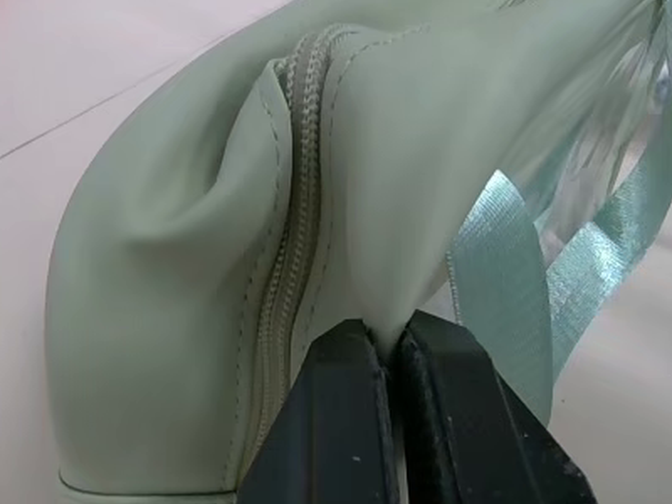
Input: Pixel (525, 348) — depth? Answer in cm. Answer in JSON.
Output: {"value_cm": 12.7}
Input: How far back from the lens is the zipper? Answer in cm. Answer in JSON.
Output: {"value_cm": 10.8}
